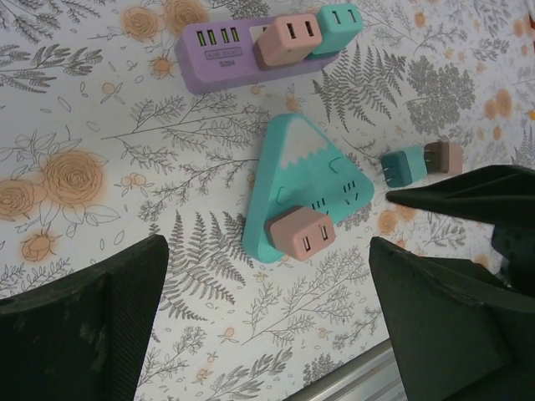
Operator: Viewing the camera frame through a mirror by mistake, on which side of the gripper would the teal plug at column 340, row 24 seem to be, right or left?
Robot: left
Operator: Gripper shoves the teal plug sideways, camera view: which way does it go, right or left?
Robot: right
